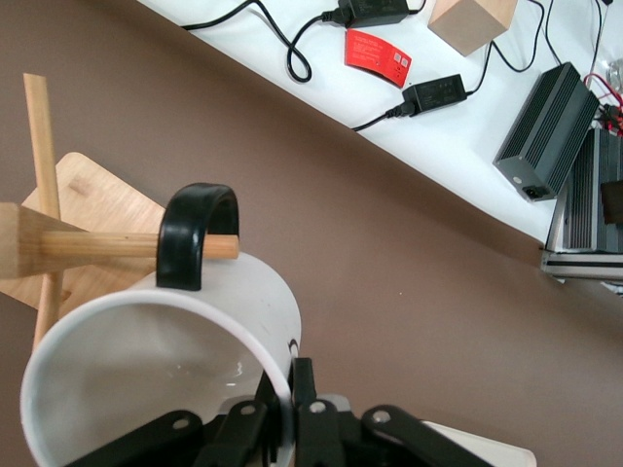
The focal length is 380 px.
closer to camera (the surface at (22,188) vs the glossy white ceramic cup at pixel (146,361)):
the glossy white ceramic cup at pixel (146,361)
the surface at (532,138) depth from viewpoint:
0.649 m
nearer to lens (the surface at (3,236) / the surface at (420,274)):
the surface at (3,236)
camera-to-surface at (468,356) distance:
0.638 m
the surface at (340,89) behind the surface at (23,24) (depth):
0.159 m
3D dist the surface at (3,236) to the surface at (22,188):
0.347 m
